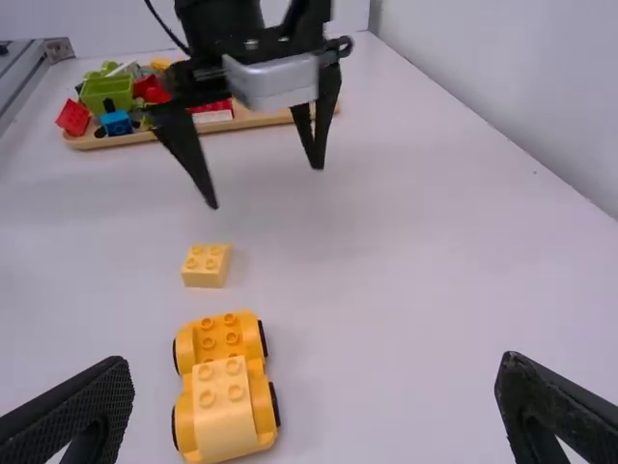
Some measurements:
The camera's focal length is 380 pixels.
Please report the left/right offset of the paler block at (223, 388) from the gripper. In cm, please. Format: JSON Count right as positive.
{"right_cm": -5.0}

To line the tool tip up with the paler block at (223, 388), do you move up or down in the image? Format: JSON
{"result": "down"}

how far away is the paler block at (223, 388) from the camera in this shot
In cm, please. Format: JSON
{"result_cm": 21.5}

